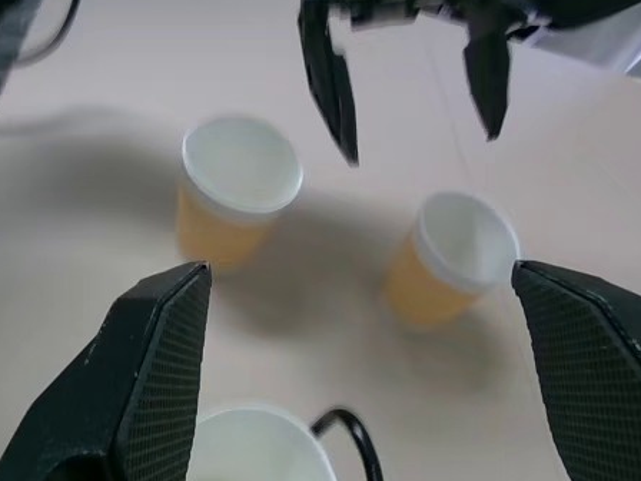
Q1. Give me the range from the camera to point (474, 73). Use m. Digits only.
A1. 0.272

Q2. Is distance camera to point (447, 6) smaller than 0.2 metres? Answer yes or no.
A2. No

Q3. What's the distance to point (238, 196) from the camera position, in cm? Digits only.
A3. 35.6

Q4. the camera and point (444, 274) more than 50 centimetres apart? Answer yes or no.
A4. No

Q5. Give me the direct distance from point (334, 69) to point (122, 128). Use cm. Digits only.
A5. 21.7

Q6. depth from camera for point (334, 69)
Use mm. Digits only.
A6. 257

